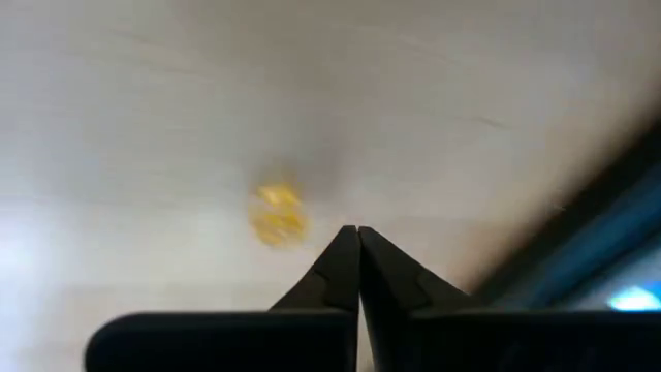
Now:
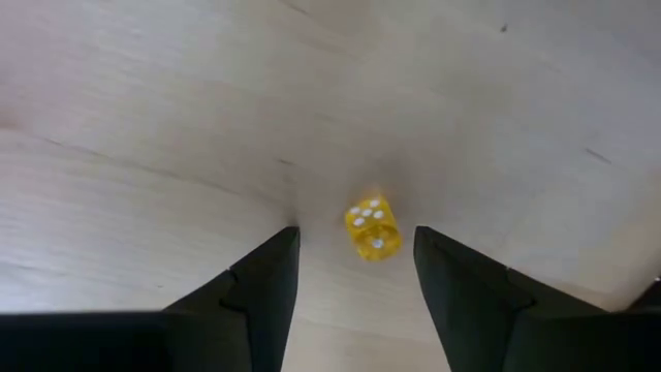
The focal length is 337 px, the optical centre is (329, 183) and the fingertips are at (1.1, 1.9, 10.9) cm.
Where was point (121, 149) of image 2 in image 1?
out of view
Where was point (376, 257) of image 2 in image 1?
[278, 243]
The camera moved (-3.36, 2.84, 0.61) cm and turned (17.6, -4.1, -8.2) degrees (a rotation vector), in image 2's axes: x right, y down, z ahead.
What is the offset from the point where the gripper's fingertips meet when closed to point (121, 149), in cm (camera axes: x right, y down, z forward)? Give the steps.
In image 1: out of view, so can't triangulate
Depth ≈ 9.0 cm
Right of the camera = (x − centre x) × depth / focal length = (121 − 329) × 9.0 / 337 = -5.6 cm
Down from the camera = (y − centre y) × depth / focal length = (149 − 183) × 9.0 / 337 = -0.9 cm
From the fingertips = (right, down, depth) − fingertips = (-5.6, -0.9, 9.0) − (1.1, 1.9, 10.9) = (-6.7, -2.8, -1.9) cm
If I closed now, would that point be between the fingertips? no
